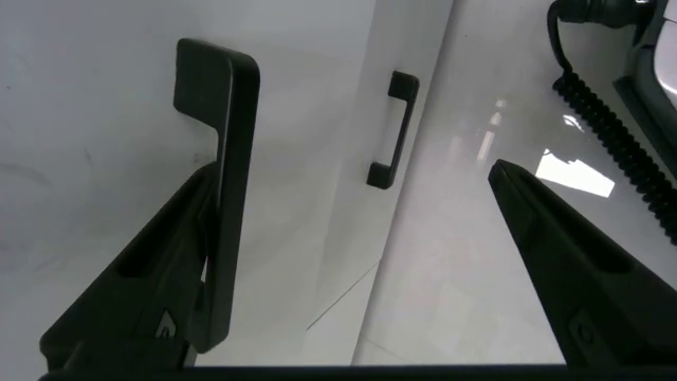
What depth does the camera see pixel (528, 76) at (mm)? Around 373 mm.
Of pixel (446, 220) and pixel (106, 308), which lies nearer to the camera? Pixel (106, 308).
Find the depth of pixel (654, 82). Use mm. Around 215 mm.
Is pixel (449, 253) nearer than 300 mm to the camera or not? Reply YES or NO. NO.
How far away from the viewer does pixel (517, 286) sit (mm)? Around 447 mm.
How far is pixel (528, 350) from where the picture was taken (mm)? Around 461 mm.
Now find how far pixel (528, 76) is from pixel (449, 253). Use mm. Around 235 mm.
